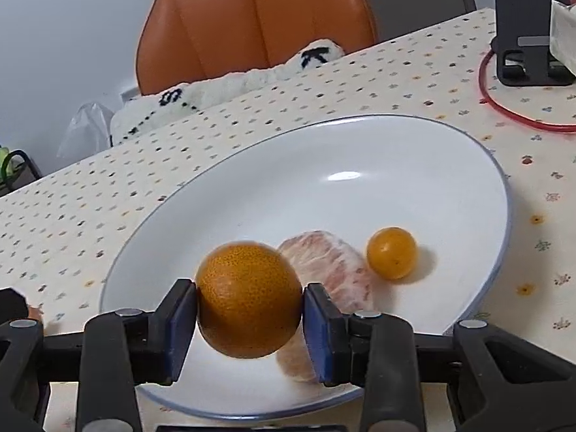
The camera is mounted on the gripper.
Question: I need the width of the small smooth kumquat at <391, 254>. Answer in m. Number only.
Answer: 0.025

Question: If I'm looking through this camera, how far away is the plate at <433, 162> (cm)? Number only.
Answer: 25.2

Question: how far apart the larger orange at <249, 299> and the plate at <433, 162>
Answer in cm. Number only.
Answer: 16.3

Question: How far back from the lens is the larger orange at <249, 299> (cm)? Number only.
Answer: 12.9

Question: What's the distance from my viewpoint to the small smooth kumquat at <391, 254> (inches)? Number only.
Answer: 8.2

